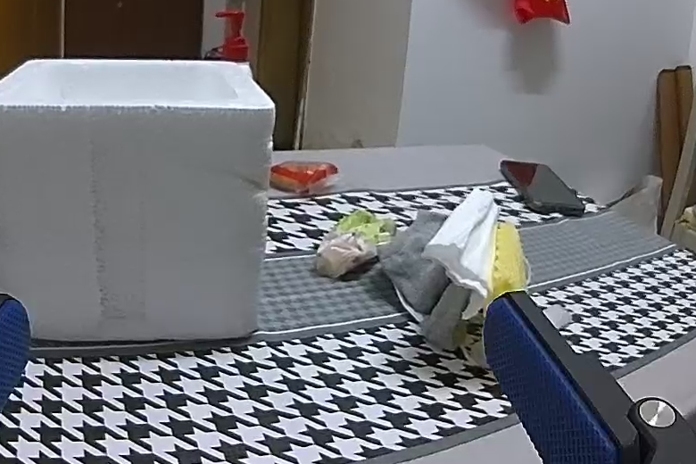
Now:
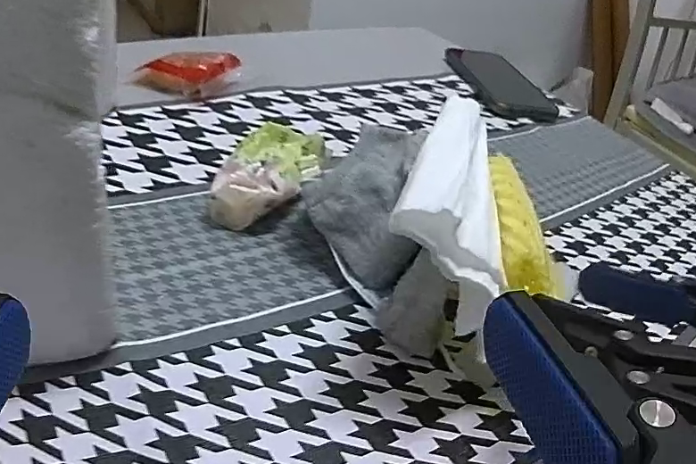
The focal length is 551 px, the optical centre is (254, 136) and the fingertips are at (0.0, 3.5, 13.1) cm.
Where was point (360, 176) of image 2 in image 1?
[415, 241]
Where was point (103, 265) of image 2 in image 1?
[258, 275]
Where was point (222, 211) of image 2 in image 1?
[324, 264]
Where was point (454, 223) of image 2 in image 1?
[458, 252]
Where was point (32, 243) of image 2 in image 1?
[221, 261]
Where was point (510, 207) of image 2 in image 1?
[505, 251]
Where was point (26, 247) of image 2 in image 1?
[217, 263]
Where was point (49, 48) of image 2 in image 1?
[247, 152]
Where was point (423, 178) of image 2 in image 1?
[444, 229]
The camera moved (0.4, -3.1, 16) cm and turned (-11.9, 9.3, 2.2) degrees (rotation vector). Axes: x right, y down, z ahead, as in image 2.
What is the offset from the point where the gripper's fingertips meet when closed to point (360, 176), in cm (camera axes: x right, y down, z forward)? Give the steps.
Match in image 1: (415, 241)
Lens distortion: too large to triangulate
Depth ≈ 27.6 cm
Right of the camera = (x − centre x) × depth ÷ focal length = (360 − 254) × 27.6 ÷ 551 = 5.3 cm
Down from the camera = (y − centre y) × depth ÷ focal length = (176 − 136) × 27.6 ÷ 551 = 2.0 cm
From the fingertips = (right, down, depth) − fingertips = (5.3, 2.0, 27.6) − (0.0, 3.5, 13.1) = (5.3, -1.5, 14.5) cm
Between the fingers? no
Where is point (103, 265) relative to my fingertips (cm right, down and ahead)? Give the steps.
Match in image 1: (258, 275)
Lens distortion: small
Without the rotation = (258, 275) rotated by (11.9, -9.3, -2.2) degrees = (172, 160)
Disparity in y = 160 − 265 = -105 px
Pixels from centre = 160 − 136 = 24 px
Depth = (focal length × move down − pixels from centre × move ahead) ÷ disparity = (551 × (-3.1) − 24 × 16) ÷ (-105) = (-1708.1 − 384) ÷ (-105) = -2092.1 ÷ (-105) = 19.9 cm
Right of the camera ≈ -5.7 cm
Down from the camera ≈ 4.9 cm
From the fingertips = (right, down, depth) − fingertips = (-5.7, 4.9, 19.9) − (0.0, 3.5, 13.1) = (-5.7, 1.4, 6.8) cm
Between the fingers? no
